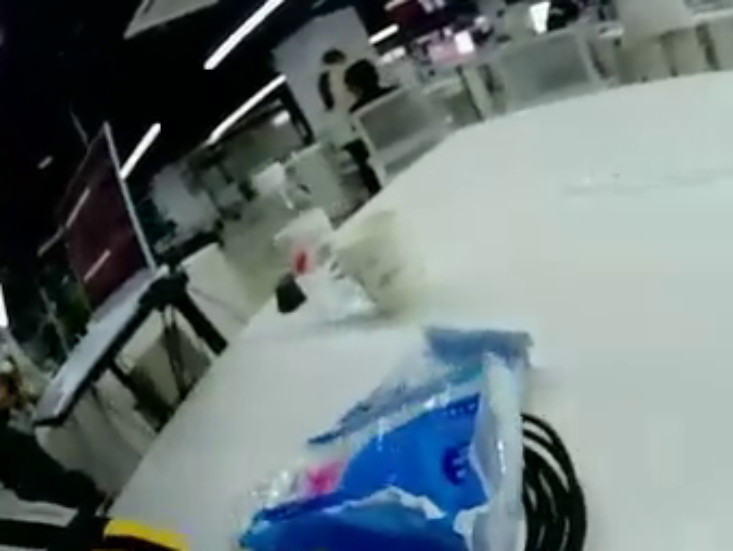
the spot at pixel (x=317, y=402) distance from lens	15.2 inches
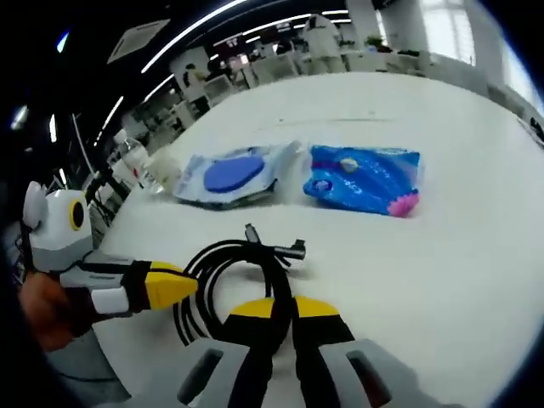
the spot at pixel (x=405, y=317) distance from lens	3.9 inches
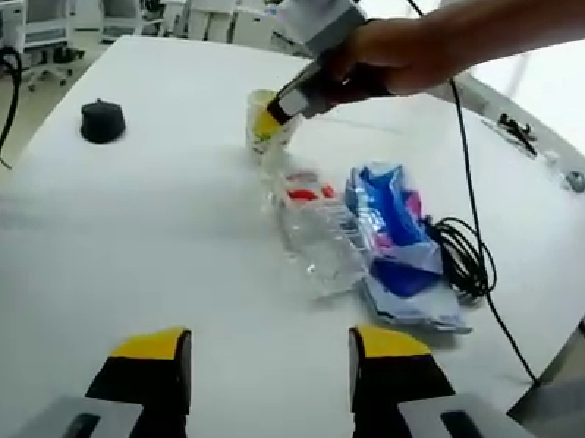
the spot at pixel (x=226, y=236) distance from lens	11.2 inches
